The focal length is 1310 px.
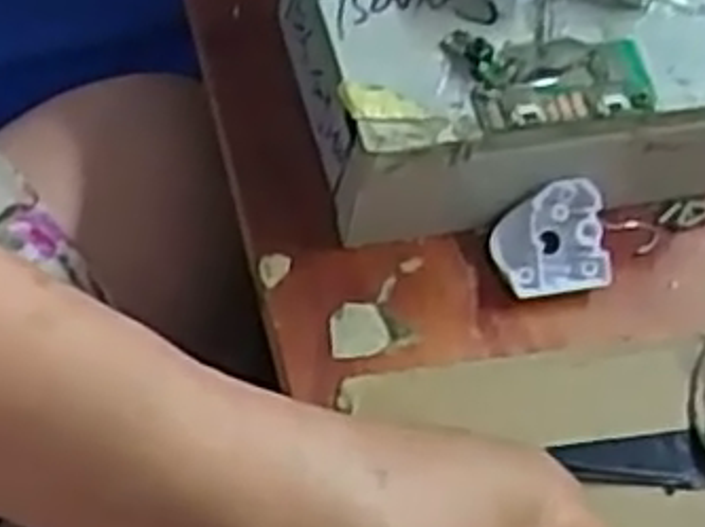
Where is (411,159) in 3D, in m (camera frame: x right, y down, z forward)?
(0.016, -0.028, 0.360)

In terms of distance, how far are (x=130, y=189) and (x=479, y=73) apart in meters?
0.135

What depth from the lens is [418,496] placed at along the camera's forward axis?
278 millimetres

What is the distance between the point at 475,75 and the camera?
1.205 ft

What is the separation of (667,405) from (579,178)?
6.9 centimetres

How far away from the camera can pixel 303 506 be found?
26.7cm

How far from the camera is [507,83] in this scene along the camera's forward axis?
0.367 meters

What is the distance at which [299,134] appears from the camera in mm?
416

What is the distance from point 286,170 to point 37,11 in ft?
1.284

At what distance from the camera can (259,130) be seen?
0.415 metres

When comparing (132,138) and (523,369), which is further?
(132,138)

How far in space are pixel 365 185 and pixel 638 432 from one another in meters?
0.102

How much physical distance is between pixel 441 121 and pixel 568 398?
86 millimetres

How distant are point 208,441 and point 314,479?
0.023m

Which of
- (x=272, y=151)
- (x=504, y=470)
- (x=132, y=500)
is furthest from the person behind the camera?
(x=272, y=151)

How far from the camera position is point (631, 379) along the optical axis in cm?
38.0

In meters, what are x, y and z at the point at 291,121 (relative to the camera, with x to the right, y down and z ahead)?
(-0.020, -0.046, 0.419)

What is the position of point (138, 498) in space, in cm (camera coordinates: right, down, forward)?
(-4.4, 4.8, 26.6)

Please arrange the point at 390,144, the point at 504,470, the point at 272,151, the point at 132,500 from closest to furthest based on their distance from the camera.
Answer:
the point at 132,500
the point at 504,470
the point at 390,144
the point at 272,151

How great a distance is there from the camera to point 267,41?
43.1 centimetres

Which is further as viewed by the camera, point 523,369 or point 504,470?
point 523,369

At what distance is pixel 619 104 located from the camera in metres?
0.369
